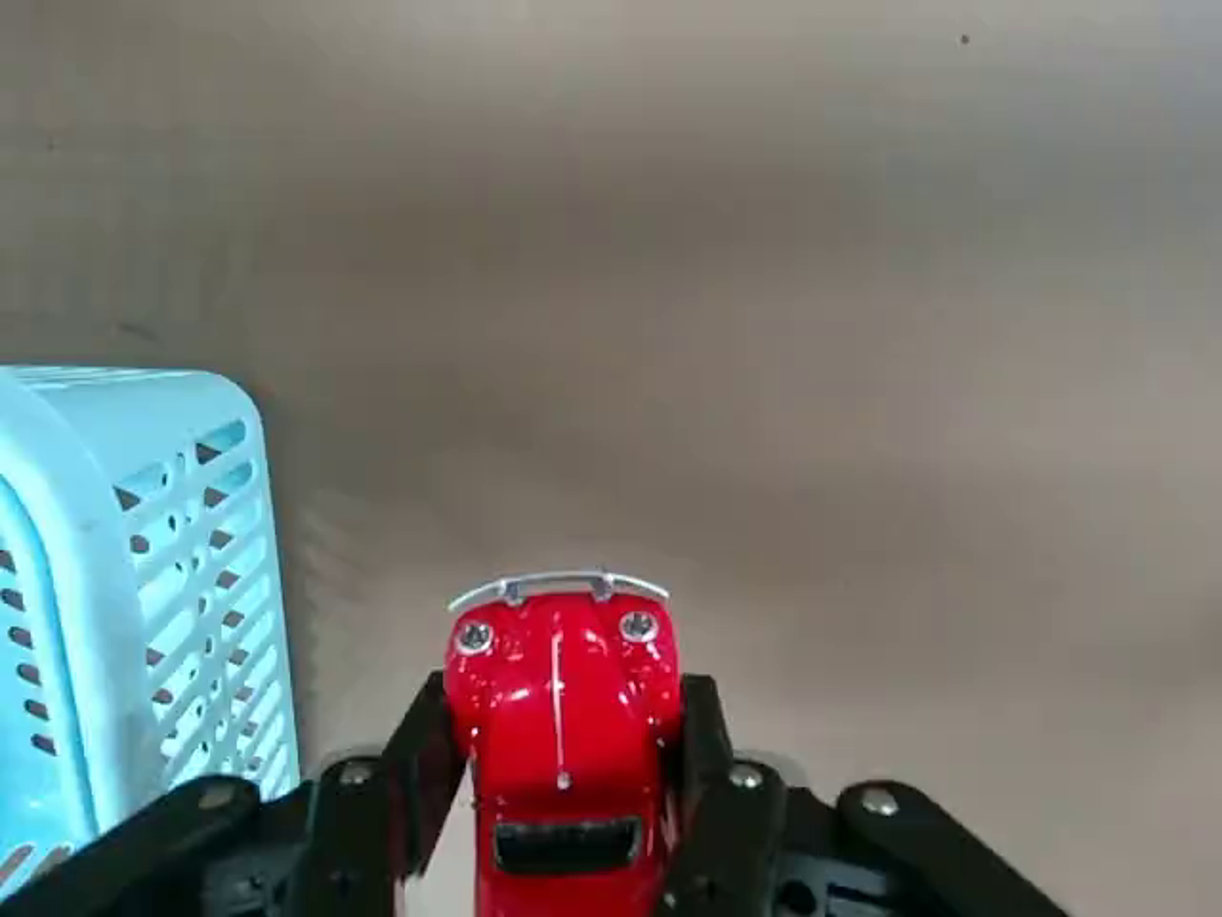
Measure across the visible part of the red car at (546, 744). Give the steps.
Real size ≈ 3.9 cm
Opposite edges: (461, 744), (671, 744)
Size in pixels = 671 - 461 = 210 px
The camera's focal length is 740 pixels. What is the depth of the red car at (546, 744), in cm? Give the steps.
Distance from the camera = focal length * real size / size in pixels = 740 * 3.9 / 210 = 13.7 cm
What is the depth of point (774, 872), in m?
0.084
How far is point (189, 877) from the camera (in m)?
0.093
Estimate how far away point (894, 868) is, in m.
0.090
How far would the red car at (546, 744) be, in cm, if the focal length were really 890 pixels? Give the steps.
Distance from the camera = focal length * real size / size in pixels = 890 * 3.9 / 210 = 16.5 cm
